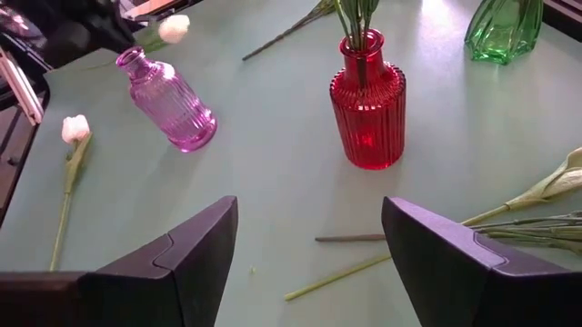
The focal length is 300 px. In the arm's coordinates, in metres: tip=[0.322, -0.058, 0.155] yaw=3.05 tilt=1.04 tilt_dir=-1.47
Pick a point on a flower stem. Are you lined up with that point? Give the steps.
Flower stem: pixel (55, 259)
Where the gripper would land if lowered vertically: (364, 300)
Error right in the picture ≈ -0.355 m
Error up in the picture ≈ 0.065 m
Picture right, in the arm's axes = (cos(yaw), sin(yaw)) = (cos(3.05), sin(3.05)) = (-0.996, 0.091)
Picture up, in the arm's axes = (-sin(yaw), cos(yaw)) = (-0.091, -0.996)
Move = error right × picture right + error up × picture up = -0.355 × (-0.996, 0.091) + 0.065 × (-0.091, -0.996) = (0.348, -0.097) m
Target = tip + move = (0.322, -0.058) + (0.348, -0.097) = (0.670, -0.155) m
Length of the move = √(0.348² + (-0.097)²) = 0.361 m
Lined up (within 0.02 m)? 0.361 ≥ 0.02, so no
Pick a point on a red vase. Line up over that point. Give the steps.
Red vase: pixel (368, 84)
Where the gripper would land if lowered vertically: (364, 300)
Error right in the picture ≈ 0.033 m
Error up in the picture ≈ 0.125 m
Picture right, in the arm's axes = (cos(yaw), sin(yaw)) = (cos(3.05), sin(3.05)) = (-0.996, 0.091)
Picture up, in the arm's axes = (-sin(yaw), cos(yaw)) = (-0.091, -0.996)
Move = error right × picture right + error up × picture up = 0.033 × (-0.996, 0.091) + 0.125 × (-0.091, -0.996) = (-0.044, -0.121) m
Target = tip + move = (0.322, -0.058) + (-0.044, -0.121) = (0.278, -0.179) m
Length of the move = √((-0.044)² + (-0.121)²) = 0.129 m
Lined up before moving (within 0.02 m)? 0.129 ≥ 0.02, so no
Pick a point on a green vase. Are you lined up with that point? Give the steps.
Green vase: pixel (506, 22)
Where the gripper would land if lowered vertically: (364, 300)
Error right in the picture ≈ 0.180 m
Error up in the picture ≈ 0.234 m
Picture right, in the arm's axes = (cos(yaw), sin(yaw)) = (cos(3.05), sin(3.05)) = (-0.996, 0.091)
Picture up, in the arm's axes = (-sin(yaw), cos(yaw)) = (-0.091, -0.996)
Move = error right × picture right + error up × picture up = 0.180 × (-0.996, 0.091) + 0.234 × (-0.091, -0.996) = (-0.201, -0.217) m
Target = tip + move = (0.322, -0.058) + (-0.201, -0.217) = (0.121, -0.275) m
Length of the move = √((-0.201)² + (-0.217)²) = 0.296 m
Lined up (within 0.02 m)? 0.296 ≥ 0.02, so no
